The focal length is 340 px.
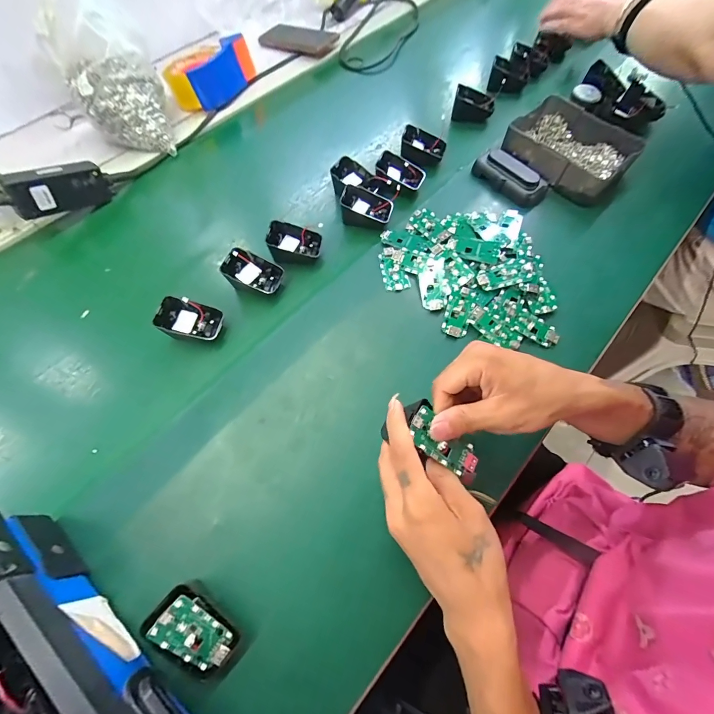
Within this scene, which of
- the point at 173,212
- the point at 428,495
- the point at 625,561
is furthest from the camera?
the point at 173,212

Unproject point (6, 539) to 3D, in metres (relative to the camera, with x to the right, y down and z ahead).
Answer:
(-0.265, 0.138, 0.261)

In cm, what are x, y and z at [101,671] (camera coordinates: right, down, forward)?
(-17.6, 21.6, 23.7)

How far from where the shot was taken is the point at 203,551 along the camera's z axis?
0.306 m

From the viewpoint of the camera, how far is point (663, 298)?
67.6cm

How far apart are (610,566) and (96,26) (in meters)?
0.856

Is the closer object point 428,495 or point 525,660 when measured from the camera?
point 428,495

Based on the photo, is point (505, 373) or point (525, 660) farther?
point (525, 660)

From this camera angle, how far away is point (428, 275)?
0.425m

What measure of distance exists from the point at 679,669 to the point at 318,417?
0.327m

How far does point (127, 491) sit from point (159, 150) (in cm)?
53.9

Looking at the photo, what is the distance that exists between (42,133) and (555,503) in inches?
41.90

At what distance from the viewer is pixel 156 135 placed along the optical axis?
55.8 cm

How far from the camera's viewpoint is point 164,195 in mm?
591

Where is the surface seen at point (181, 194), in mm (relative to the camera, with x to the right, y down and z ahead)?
(-310, -288, 610)

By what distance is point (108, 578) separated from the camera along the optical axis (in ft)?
0.992

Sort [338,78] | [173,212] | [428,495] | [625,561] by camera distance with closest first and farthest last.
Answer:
[428,495], [625,561], [173,212], [338,78]

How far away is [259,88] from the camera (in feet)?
2.236

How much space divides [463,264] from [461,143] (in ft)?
1.017

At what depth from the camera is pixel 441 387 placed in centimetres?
27.9

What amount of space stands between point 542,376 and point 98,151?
78.3cm

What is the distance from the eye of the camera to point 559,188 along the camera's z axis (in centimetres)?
50.1

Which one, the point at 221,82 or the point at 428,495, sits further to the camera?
the point at 221,82
